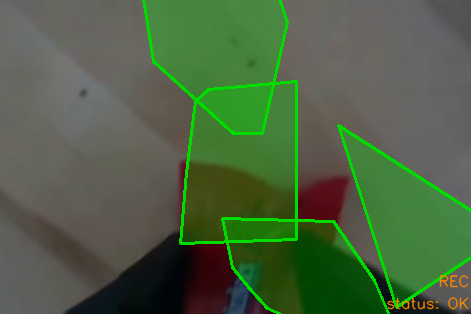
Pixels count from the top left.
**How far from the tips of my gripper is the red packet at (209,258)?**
13 millimeters.

